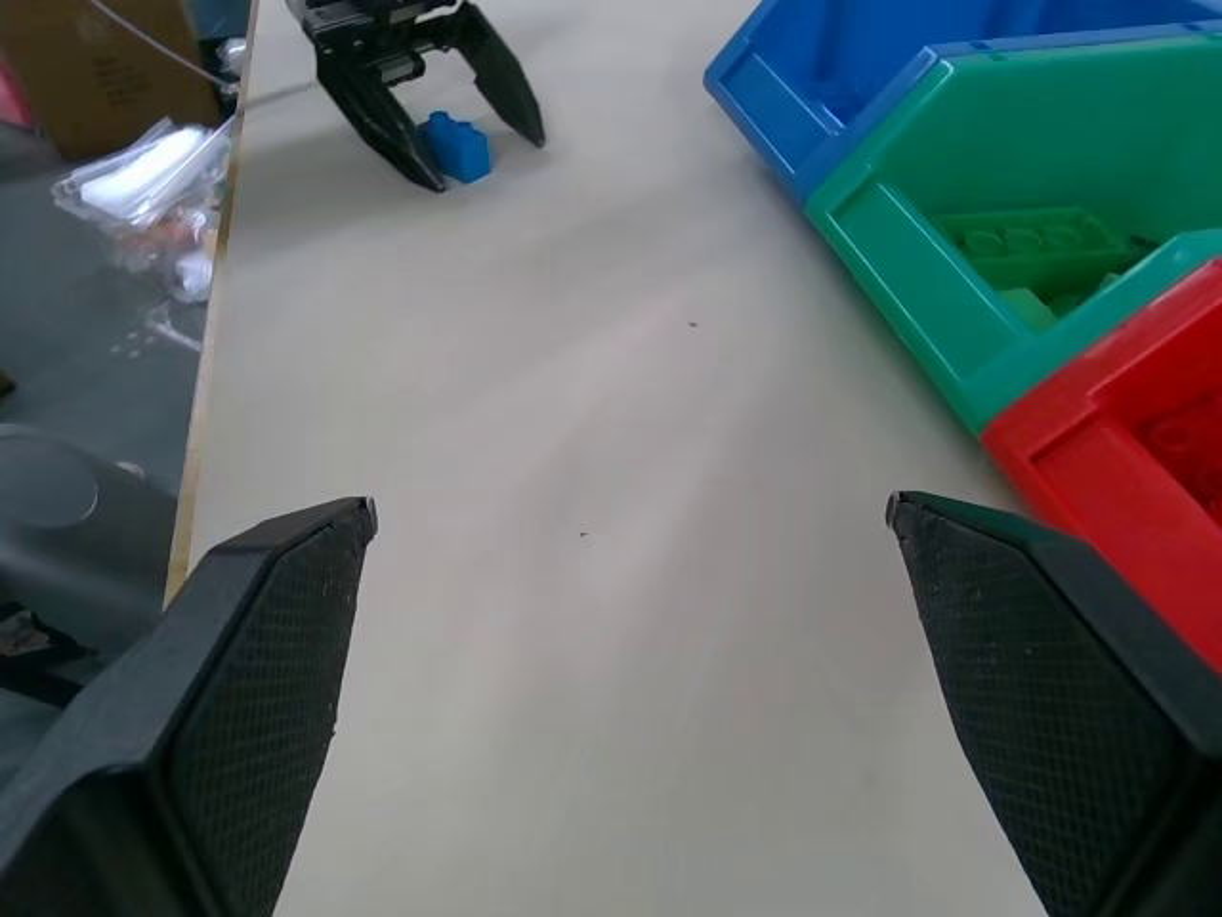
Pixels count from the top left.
- From the camera's view, which way should the red block at (1110, 447) not be slid if it is meant to get closer to the blue block at (461, 151) sideways: left or right?
(A) right
(B) left
- A
- A robot must reject the incorrect claim about distance to the camera. Which does it reject: the blue block at (461, 151) is nearer or the red block at (1110, 447) is nearer?
(A) the red block is nearer
(B) the blue block is nearer
- B
- Spin the picture a full turn in its own plane. Which side of the red block at (1110, 447) is the blue block at (461, 151) on then, right or left?
(A) right
(B) left
- B
- If an editor dragged the two together until they overlapped, respecting occlusion by depth, which of the red block at (1110, 447) or the blue block at (461, 151) would get covered?
(A) the red block
(B) the blue block
- B
- Rejecting the object shown lower in the frame, which of the red block at (1110, 447) or the blue block at (461, 151) would be chosen?
(A) the red block
(B) the blue block
- B
